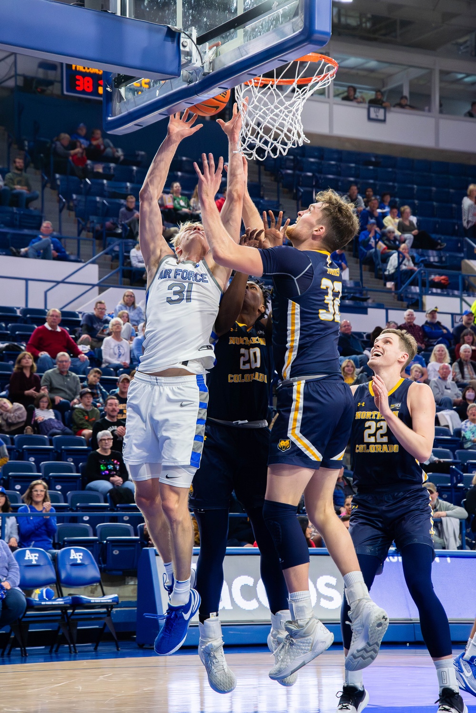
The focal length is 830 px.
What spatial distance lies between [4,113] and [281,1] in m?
20.5

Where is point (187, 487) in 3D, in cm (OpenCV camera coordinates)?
(-32, 83, 531)

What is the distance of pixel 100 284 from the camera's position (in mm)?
18297

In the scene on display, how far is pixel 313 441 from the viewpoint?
5055mm

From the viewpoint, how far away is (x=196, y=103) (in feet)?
17.5

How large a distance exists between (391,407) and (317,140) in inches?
918

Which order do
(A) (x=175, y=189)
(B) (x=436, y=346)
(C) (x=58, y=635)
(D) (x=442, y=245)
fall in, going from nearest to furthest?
(C) (x=58, y=635) < (B) (x=436, y=346) < (A) (x=175, y=189) < (D) (x=442, y=245)

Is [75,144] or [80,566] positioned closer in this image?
[80,566]

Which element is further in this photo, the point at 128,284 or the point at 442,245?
the point at 442,245

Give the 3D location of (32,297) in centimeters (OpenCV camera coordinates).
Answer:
(-453, -130, 1836)

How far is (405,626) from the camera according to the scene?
32.8ft

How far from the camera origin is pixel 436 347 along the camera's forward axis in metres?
16.8

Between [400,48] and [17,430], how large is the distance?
21594 millimetres

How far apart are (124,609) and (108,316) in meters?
7.38

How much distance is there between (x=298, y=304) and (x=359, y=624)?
6.45ft

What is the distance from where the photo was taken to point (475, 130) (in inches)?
1148

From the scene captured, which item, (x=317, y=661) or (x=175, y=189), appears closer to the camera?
(x=317, y=661)

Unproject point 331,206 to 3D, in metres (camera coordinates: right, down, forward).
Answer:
(0.61, -0.98, 5.45)

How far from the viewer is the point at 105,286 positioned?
18.4 m

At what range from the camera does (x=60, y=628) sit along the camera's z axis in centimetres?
1025

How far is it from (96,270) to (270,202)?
6.56 metres

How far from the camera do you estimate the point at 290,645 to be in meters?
4.95

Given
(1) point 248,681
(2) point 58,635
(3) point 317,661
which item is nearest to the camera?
(1) point 248,681
